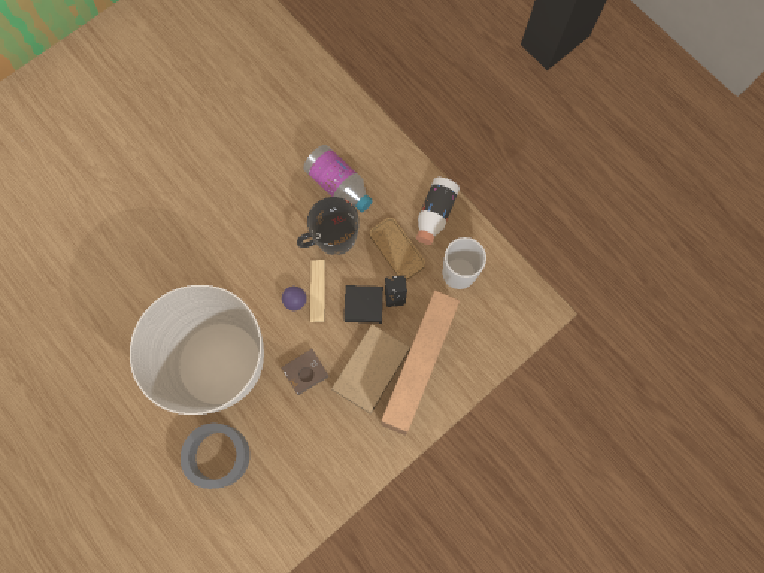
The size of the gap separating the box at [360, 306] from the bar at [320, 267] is 3.5 centimetres.
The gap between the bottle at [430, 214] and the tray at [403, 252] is 1.0 centimetres.
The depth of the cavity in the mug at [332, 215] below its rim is 7.3 centimetres.
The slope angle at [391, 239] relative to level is 0 degrees.
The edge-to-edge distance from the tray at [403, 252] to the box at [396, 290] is 1.9 centimetres.
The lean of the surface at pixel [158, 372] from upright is 11 degrees.
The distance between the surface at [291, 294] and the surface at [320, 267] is 8.2 centimetres.
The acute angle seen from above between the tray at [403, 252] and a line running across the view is 56 degrees.
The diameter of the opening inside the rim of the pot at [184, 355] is 19.0 centimetres.
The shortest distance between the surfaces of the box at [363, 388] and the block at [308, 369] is 1.7 centimetres.
